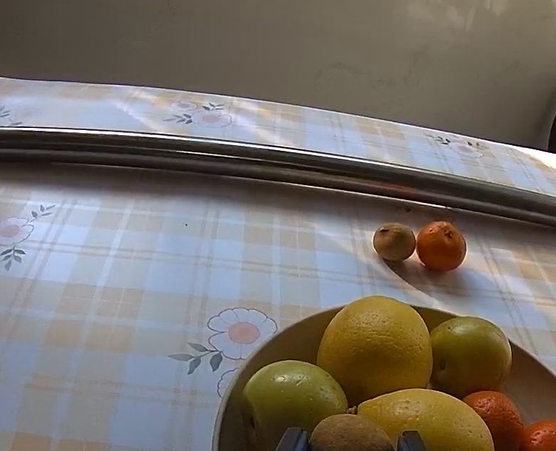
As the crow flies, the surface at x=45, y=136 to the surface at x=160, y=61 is 1192 millimeters.
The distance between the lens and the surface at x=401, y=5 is 1395 millimeters.
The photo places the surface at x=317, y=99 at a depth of 1563 millimeters.
